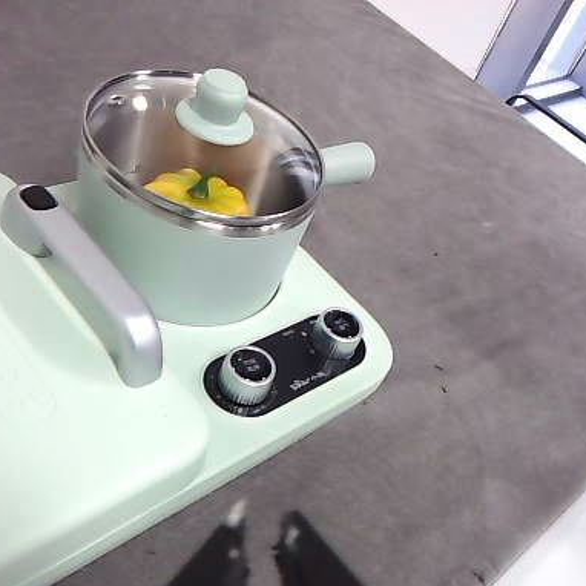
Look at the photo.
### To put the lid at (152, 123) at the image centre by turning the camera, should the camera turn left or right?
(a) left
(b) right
a

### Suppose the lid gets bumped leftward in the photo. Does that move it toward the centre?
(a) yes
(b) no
b

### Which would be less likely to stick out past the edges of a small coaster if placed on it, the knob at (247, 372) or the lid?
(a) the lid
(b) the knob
b

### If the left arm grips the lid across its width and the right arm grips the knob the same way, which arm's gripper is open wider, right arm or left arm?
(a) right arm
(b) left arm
b

